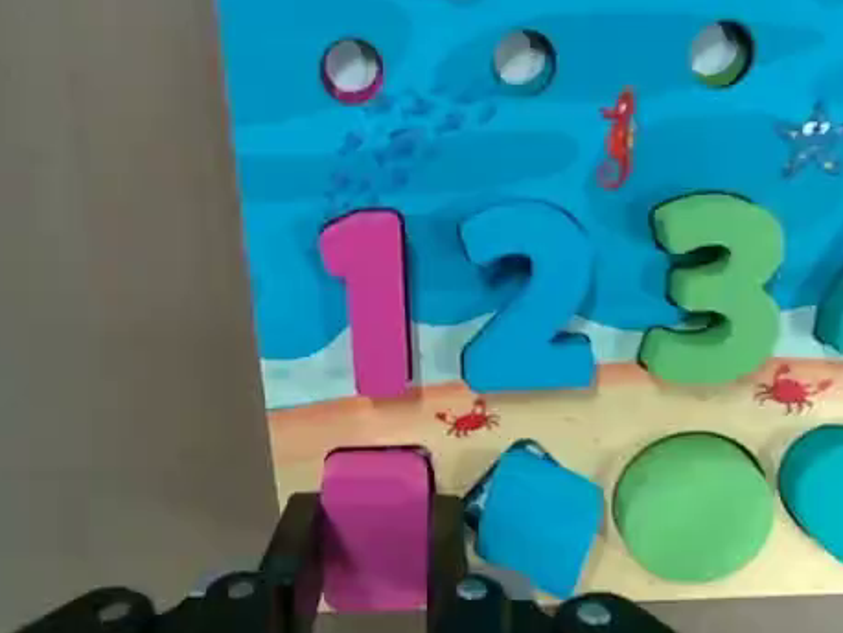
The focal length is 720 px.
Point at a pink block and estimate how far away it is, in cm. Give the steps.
Position in the image: (378, 492)
Opposite edges: (378, 449), (378, 609)
Size in the image = 609 - 449 = 160 px
Actual size ≈ 3.4 cm
Distance = focal length * actual size / size in the image = 720 * 3.4 / 160 = 15.3 cm
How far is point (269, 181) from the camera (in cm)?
14.7
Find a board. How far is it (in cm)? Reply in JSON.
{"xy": [615, 138], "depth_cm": 14.4}
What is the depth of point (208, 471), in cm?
17.1
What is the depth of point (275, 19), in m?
0.138
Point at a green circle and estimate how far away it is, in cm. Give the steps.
Position in the image: (692, 501)
Opposite edges: (625, 542), (761, 474)
Size in the image = sqrt((761 - 625)^2 + (542 - 474)^2) = 152 px
Actual size ≈ 3.4 cm
Distance = focal length * actual size / size in the image = 720 * 3.4 / 152 = 16.1 cm
